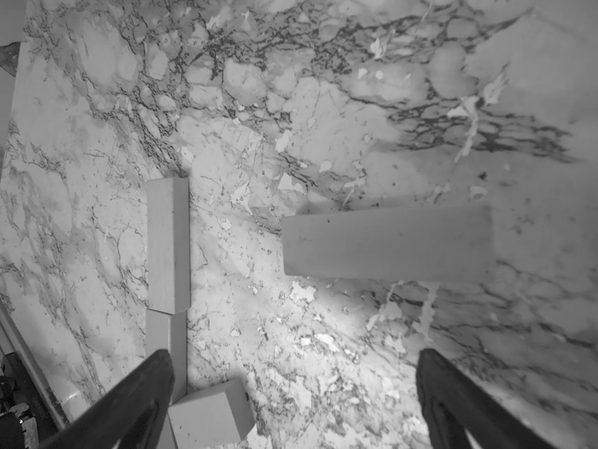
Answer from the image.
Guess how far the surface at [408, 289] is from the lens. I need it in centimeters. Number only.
12.4
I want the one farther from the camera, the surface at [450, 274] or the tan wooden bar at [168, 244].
tan wooden bar at [168, 244]
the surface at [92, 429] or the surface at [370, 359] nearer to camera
surface at [92, 429]
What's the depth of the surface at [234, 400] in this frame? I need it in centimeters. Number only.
15.7
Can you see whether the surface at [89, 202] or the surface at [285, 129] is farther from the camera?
surface at [89, 202]
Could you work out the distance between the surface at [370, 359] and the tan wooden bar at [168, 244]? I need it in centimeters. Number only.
14.5
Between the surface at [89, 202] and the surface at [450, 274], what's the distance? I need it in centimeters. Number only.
30.8
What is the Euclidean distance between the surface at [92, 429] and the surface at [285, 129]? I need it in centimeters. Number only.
14.2
